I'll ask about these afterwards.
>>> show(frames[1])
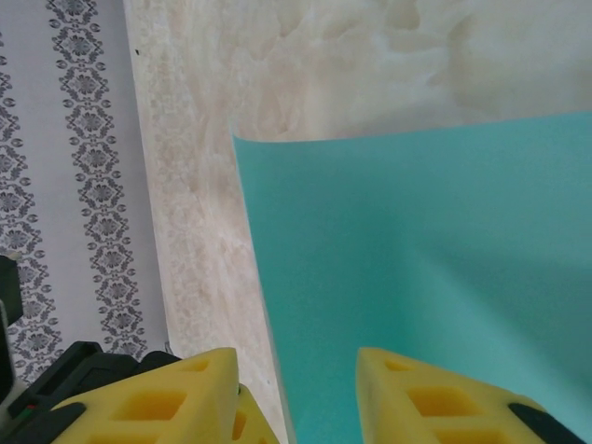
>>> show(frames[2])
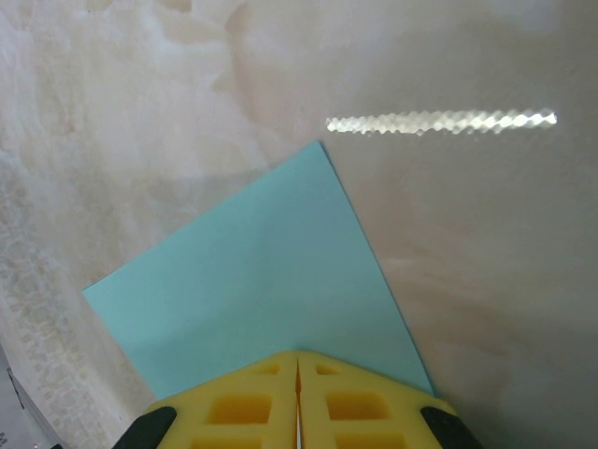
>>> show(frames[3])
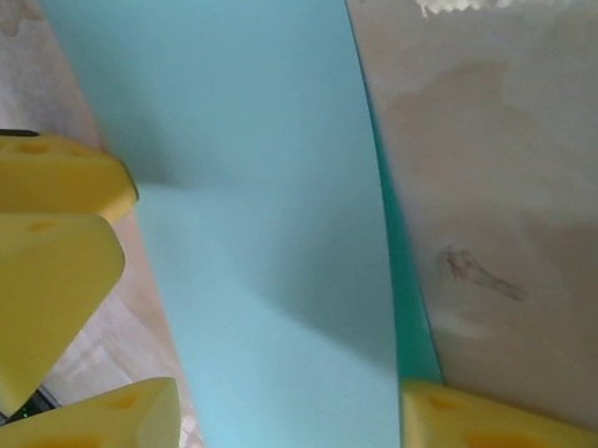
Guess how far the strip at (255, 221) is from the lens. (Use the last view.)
4.2 inches
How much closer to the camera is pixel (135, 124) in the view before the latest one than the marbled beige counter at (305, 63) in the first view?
2.1 inches
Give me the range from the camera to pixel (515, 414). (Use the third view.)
2.9 inches
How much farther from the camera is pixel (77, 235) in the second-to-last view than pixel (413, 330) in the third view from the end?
1.8 inches
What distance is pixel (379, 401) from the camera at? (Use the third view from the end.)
2.7 inches
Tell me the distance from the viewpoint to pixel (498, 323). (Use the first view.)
4.0 inches
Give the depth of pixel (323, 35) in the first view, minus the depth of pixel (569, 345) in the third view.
3.1 inches
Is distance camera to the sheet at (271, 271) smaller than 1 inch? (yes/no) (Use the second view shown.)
no
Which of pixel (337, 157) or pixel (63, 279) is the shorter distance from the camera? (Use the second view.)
pixel (337, 157)
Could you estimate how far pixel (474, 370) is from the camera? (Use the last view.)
3.2 inches
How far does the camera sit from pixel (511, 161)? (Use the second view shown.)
2.0 inches
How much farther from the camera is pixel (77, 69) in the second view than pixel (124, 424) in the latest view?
2.0 inches
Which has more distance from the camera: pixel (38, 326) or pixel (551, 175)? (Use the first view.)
pixel (38, 326)
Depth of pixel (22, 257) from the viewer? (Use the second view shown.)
10.5 inches
